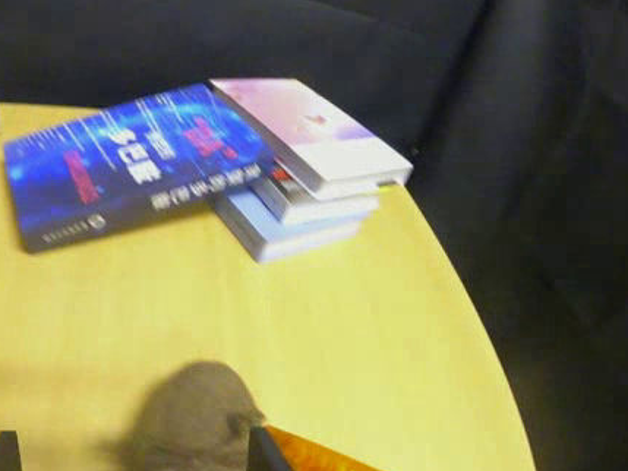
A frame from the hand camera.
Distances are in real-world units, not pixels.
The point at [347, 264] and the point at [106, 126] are thirty-one centimetres apart.
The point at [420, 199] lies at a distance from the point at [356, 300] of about sixty-three centimetres.
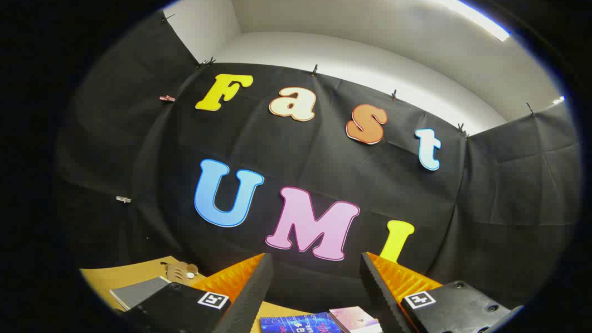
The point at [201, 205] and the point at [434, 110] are one hundred fifty-eight centimetres apart.
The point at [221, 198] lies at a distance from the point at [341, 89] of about ninety centimetres.
